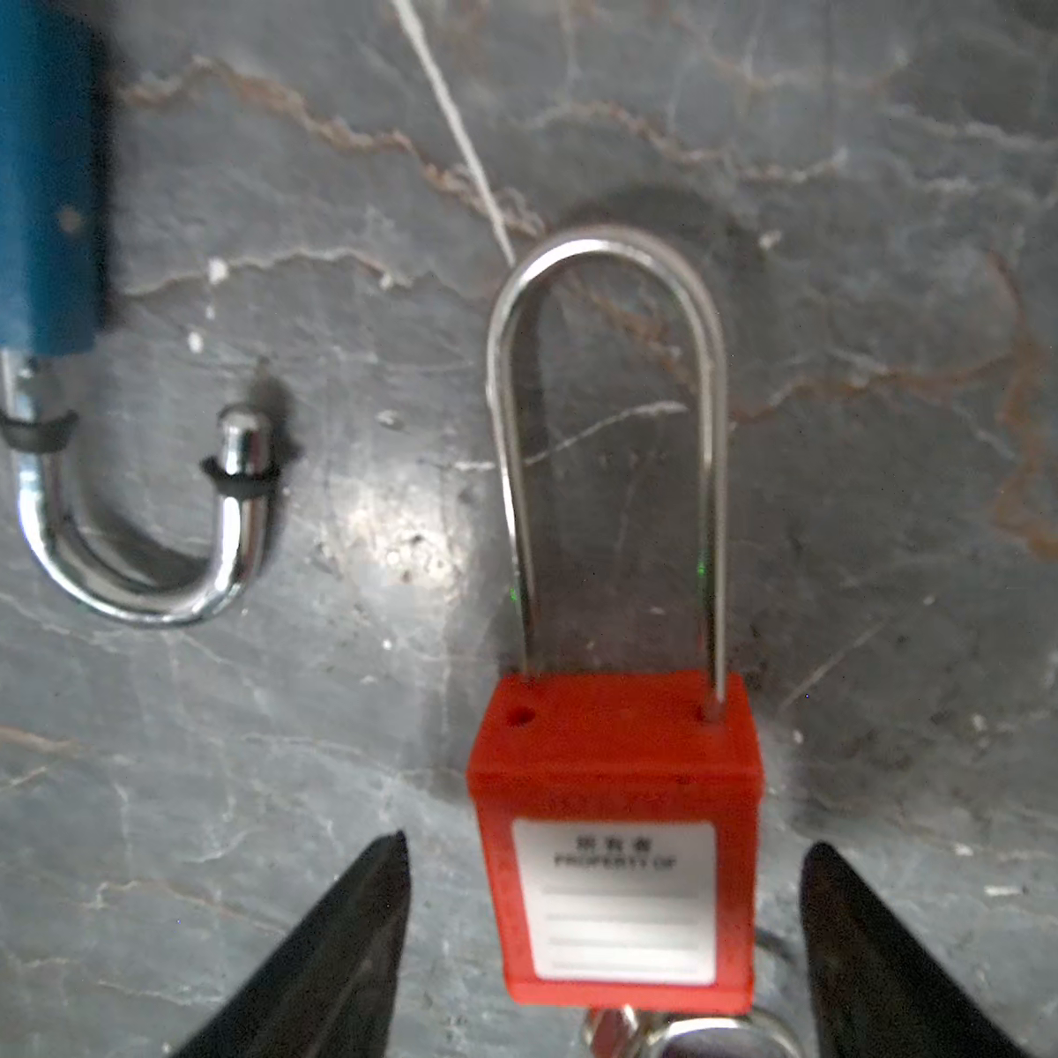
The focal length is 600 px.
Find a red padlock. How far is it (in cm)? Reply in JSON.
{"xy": [614, 777], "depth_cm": 7.6}
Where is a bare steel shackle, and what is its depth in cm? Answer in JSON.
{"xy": [602, 240], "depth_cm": 7.0}
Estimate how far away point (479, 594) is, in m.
0.090
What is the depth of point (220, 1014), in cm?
5.8
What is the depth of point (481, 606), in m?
0.091
